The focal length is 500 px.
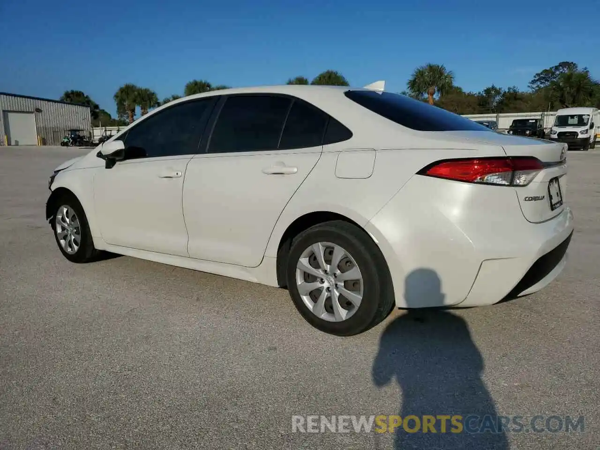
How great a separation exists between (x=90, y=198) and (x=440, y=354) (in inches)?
133

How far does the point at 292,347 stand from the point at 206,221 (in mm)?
1192

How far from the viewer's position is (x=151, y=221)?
4.11 m

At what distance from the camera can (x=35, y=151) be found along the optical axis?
35750 millimetres

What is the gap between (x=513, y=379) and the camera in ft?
8.79

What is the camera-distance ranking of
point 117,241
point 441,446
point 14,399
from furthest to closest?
point 117,241 > point 14,399 > point 441,446

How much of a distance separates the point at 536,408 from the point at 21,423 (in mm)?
2456

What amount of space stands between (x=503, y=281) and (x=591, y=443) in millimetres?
913

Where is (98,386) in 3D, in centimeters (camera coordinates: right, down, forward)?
(-108, 87, 267)

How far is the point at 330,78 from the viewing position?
4759cm

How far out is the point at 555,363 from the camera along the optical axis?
2857 mm

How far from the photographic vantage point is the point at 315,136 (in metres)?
3.31

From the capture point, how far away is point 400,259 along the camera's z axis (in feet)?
9.45

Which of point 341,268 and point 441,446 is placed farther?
point 341,268

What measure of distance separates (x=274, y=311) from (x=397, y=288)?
112cm

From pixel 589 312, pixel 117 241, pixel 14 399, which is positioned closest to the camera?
pixel 14 399

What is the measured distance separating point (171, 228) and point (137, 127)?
3.69 ft

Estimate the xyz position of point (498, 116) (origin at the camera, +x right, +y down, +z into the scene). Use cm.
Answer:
(1787, -970, 4466)

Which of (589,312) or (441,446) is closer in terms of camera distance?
(441,446)

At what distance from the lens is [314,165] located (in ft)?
10.5

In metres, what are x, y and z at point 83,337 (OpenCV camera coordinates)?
(-1.43, 0.74, 3.29)

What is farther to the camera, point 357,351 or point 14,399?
point 357,351

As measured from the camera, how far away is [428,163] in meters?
2.81
